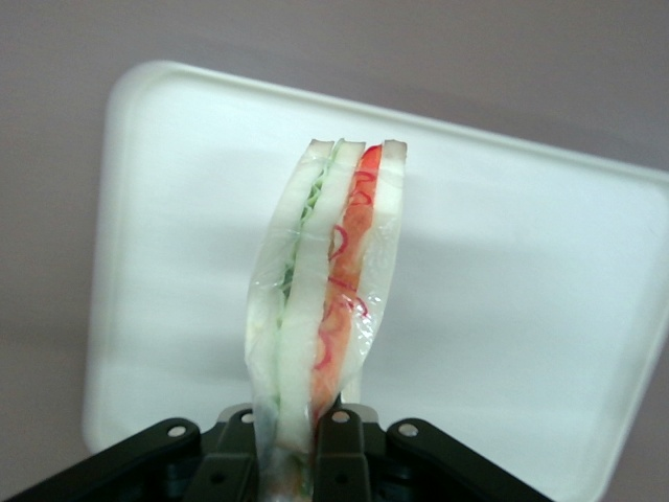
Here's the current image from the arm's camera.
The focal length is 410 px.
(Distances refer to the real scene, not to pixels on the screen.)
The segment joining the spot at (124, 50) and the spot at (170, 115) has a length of 4.3 centimeters.
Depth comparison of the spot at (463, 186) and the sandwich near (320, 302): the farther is the spot at (463, 186).
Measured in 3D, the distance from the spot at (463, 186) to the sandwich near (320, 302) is 17.7 centimeters.
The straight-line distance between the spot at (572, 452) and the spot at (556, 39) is 29.7 centimeters.
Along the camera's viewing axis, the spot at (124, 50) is 23.3 centimeters out.
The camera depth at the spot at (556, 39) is 24.8 centimeters.
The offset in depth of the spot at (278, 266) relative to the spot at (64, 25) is -9.9 centimeters.
